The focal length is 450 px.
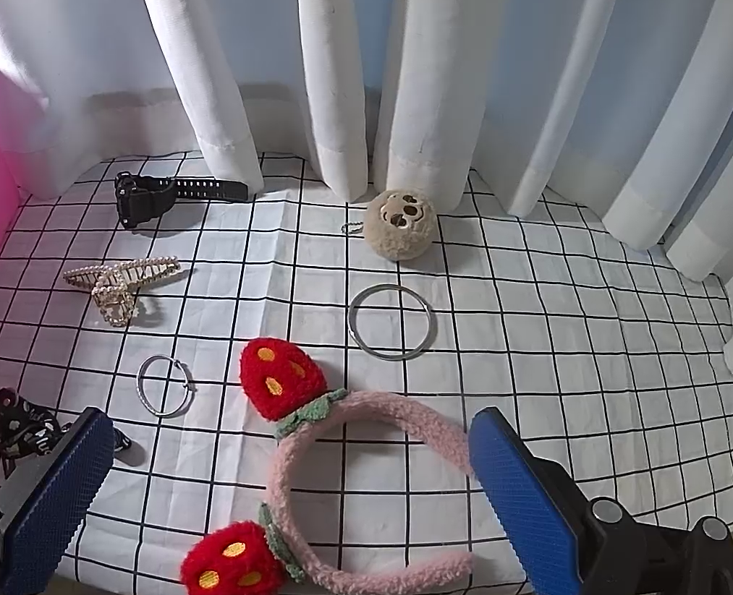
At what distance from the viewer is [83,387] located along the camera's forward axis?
12.17 inches

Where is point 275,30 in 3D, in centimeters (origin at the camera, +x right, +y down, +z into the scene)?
(-7.6, -25.1, 35.7)

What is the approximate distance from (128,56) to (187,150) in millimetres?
140

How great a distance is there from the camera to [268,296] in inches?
14.83

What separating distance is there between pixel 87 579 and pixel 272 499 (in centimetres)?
15.9

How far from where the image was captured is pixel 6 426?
254 millimetres

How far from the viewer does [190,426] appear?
1.012 feet

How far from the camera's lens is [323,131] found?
0.381m

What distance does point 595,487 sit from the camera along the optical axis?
318mm

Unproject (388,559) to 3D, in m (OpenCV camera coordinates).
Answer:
(0.023, 0.184, 0.275)

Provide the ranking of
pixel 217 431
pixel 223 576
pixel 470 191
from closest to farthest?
pixel 223 576 < pixel 217 431 < pixel 470 191

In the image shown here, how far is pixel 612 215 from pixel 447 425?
1.118 ft

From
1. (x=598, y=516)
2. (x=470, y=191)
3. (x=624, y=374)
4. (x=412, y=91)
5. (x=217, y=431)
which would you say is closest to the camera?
(x=598, y=516)

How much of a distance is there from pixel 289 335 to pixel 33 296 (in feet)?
0.859

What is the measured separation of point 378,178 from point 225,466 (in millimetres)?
310

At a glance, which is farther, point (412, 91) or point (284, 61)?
point (284, 61)

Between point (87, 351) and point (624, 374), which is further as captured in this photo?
point (624, 374)

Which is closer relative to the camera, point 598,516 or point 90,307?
point 598,516

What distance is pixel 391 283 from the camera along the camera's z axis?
40.5cm

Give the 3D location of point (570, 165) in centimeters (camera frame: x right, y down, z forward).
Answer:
(24.5, -15.1, 46.9)

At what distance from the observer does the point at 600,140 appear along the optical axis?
425mm

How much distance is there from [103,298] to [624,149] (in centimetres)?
54.9

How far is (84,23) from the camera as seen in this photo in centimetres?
32.1
